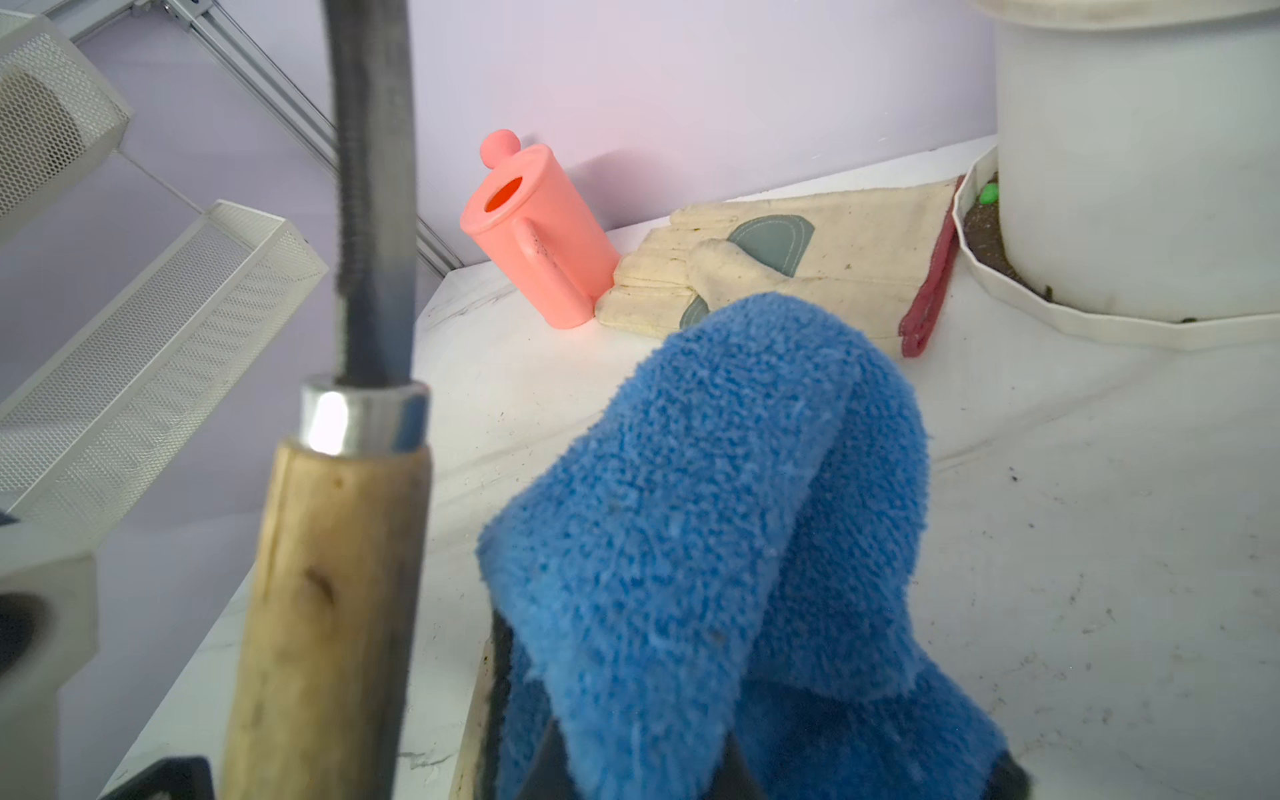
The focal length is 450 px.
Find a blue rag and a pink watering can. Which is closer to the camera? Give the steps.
Blue rag: at (700, 565), depth ≈ 6.4 cm
Pink watering can: at (531, 223), depth ≈ 33.7 cm
Depths: 6.4 < 33.7
Answer: blue rag
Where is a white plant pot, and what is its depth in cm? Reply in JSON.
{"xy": [1140, 90], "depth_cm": 13.0}
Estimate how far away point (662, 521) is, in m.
0.07
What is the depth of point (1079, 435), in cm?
18.5
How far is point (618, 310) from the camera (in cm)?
36.5
